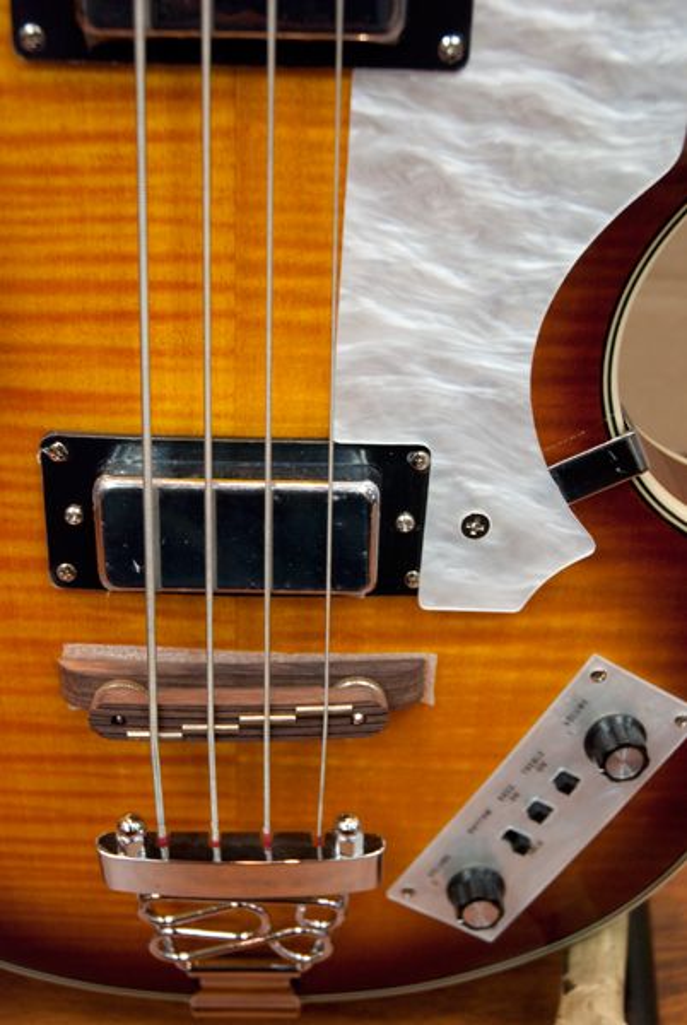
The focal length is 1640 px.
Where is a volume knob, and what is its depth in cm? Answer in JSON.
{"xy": [617, 747], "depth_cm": 39.5}
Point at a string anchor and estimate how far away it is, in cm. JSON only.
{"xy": [241, 906], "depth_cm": 40.7}
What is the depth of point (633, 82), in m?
0.33
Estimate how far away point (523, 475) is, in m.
0.37
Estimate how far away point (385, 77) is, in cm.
33.1
